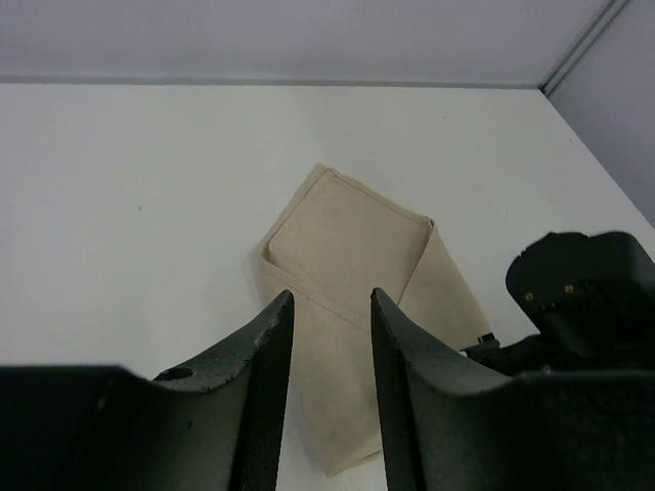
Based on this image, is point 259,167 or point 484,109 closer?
point 259,167

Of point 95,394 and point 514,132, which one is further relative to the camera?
point 514,132

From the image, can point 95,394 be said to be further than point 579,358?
No

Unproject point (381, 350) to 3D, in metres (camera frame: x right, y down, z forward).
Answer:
(0.013, 0.028, 0.110)

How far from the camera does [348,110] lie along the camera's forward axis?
0.613m

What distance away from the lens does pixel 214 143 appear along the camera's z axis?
1.662 ft

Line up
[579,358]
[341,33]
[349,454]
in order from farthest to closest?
1. [341,33]
2. [349,454]
3. [579,358]

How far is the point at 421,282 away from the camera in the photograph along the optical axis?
476mm

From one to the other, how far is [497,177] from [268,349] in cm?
61.4

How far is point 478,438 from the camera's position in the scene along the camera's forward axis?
0.149ft

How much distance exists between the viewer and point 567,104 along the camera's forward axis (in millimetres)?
834

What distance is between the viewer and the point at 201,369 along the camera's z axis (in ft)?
0.254

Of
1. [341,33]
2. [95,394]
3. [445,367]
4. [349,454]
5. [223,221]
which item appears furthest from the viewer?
[341,33]

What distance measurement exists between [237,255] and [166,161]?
0.497 feet

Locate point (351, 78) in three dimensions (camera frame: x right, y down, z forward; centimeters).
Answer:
(3.1, -28.3, 66.8)

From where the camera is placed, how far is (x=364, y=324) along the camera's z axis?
0.426m

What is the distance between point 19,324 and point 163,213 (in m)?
0.163

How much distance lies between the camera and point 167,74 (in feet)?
1.806

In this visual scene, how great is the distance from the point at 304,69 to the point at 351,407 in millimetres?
498

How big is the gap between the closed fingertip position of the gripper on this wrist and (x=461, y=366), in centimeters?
7.4

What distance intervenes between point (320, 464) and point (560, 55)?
34.11 inches

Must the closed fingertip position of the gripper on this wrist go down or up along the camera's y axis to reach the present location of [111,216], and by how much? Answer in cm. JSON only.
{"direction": "up", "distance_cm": 5.1}

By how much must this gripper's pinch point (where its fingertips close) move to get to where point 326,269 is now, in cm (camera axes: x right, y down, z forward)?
(-0.5, 0.6, 30.1)

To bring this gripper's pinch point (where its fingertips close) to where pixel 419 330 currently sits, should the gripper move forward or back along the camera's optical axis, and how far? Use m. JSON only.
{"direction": "back", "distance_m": 0.044}

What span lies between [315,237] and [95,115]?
12.03 inches

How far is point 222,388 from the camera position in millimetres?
63

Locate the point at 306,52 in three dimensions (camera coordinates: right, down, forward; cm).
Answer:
(-4.0, -29.2, 59.9)
